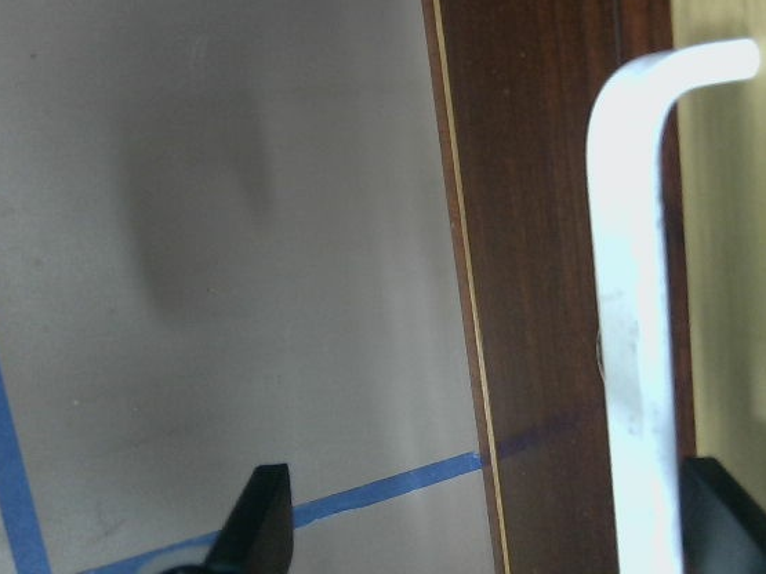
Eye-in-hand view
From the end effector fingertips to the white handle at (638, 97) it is 0.098 metres.
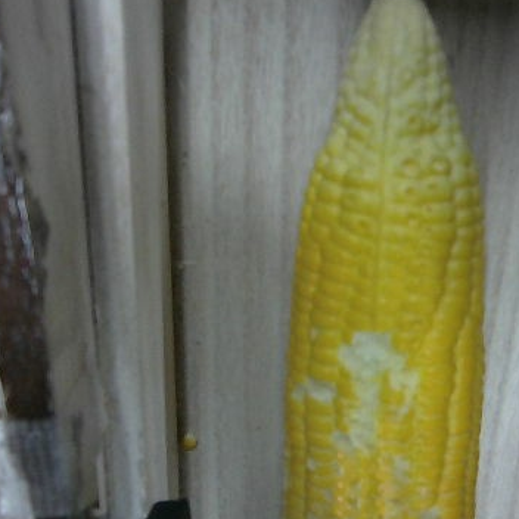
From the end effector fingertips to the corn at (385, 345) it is 0.041 metres.
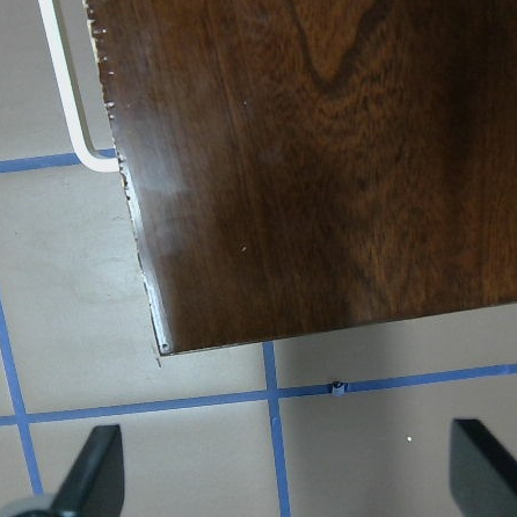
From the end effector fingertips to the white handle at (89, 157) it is 0.196 metres.
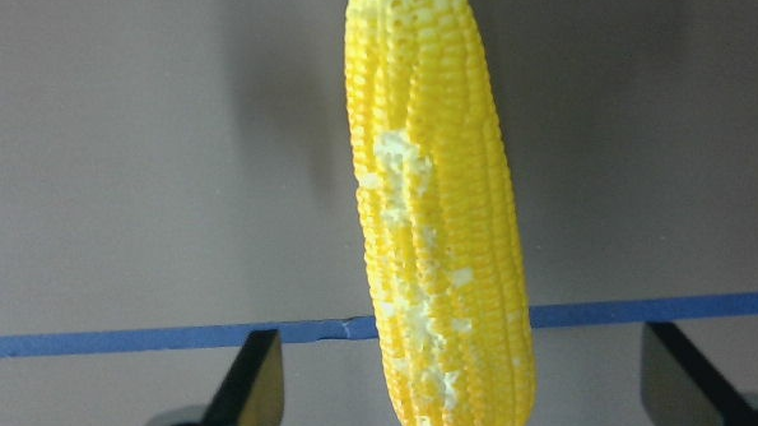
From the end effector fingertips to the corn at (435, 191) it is 0.041 metres.
